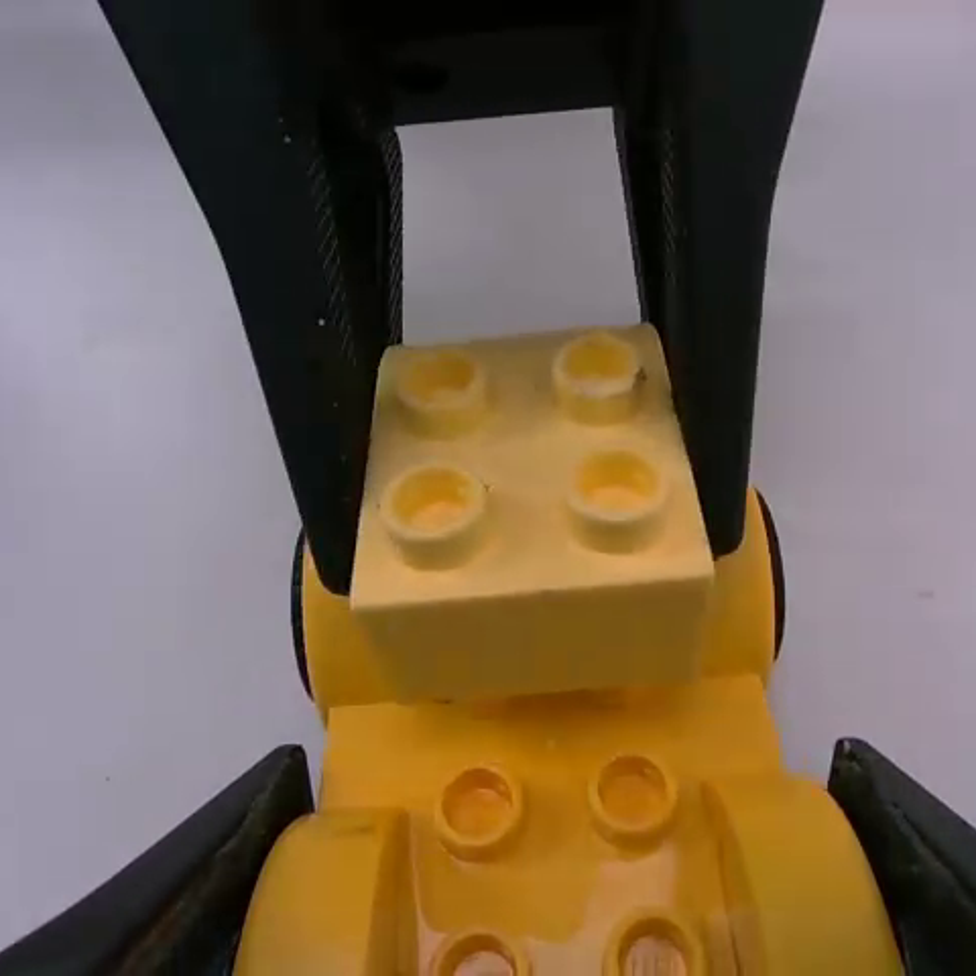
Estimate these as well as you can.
<question>Estimate the light yellow block at pixel (x=533, y=558)'s real width, not how big it looks in the image. Give it in centimeters.</question>
<answer>3.3</answer>
<question>What's the camera's distance to the light yellow block at pixel (x=533, y=558) in centimeters?</question>
<answer>7.6</answer>
